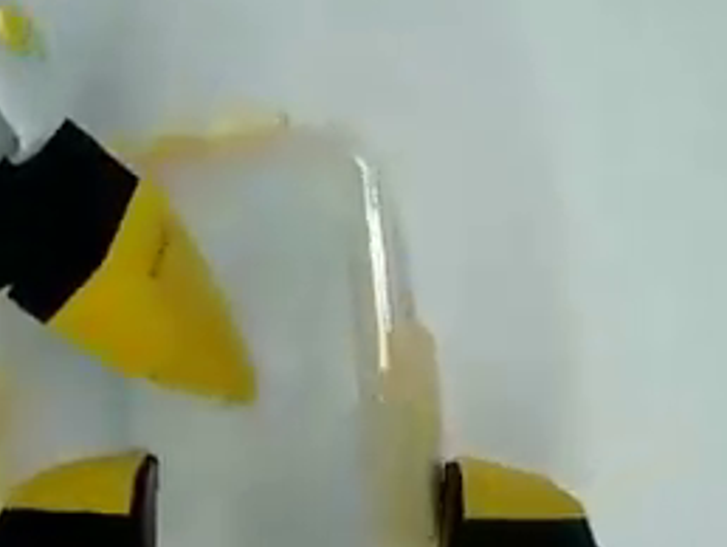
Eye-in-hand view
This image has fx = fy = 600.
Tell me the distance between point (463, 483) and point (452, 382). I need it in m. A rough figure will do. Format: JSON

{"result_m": 0.09}

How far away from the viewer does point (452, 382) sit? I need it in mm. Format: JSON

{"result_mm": 198}

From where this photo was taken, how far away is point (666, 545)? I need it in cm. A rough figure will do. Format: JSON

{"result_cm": 17}

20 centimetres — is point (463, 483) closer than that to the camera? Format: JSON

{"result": true}

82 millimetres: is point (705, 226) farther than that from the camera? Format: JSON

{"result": true}

